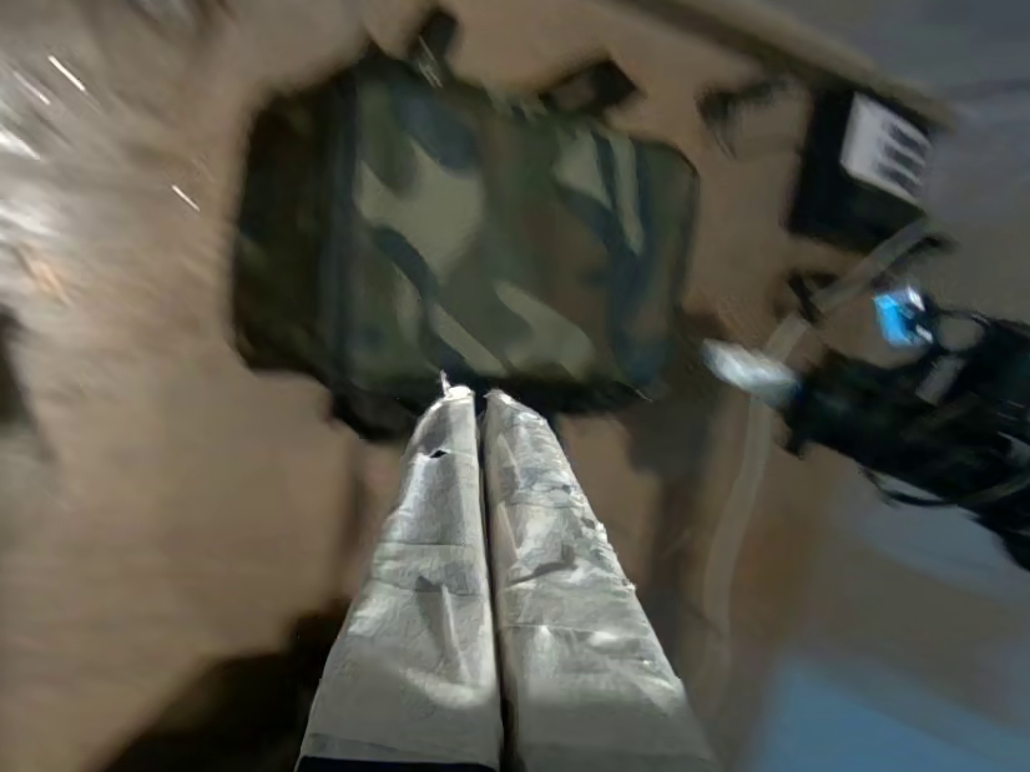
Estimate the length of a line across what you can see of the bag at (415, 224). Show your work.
Physical span ≈ 35.7 cm
Edges: (242, 198), (686, 266)
Span in pixels = √((686 − 242)² + (266 − 198)²) = 449 px
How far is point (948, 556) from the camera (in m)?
0.988
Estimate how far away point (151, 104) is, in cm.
59.7
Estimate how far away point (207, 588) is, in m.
0.683
